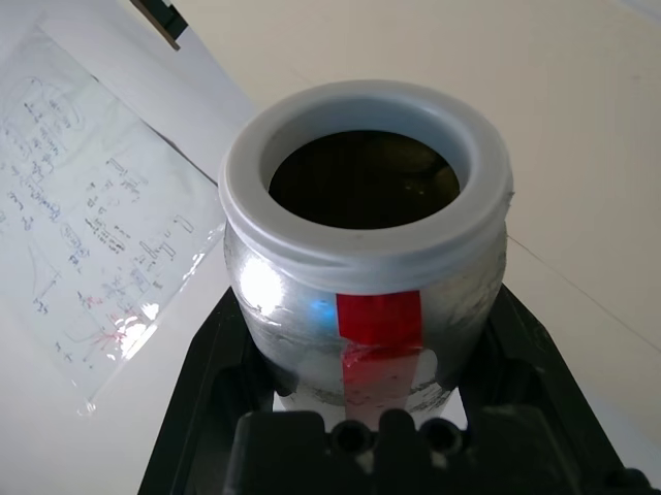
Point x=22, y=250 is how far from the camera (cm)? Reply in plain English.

The range from the camera to point x=22, y=250 is 58.0 centimeters.

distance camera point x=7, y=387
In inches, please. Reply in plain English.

The distance between the lens and point x=7, y=387 is 21.7 inches.

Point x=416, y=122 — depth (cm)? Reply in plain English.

Relative to the camera, point x=416, y=122 sits at a depth of 7.8 centimeters.

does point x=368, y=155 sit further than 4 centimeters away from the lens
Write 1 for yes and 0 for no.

1

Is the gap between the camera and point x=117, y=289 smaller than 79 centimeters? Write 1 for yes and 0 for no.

1

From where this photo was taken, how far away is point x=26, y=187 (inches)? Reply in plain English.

Measured from the camera, point x=26, y=187 is 23.4 inches away.

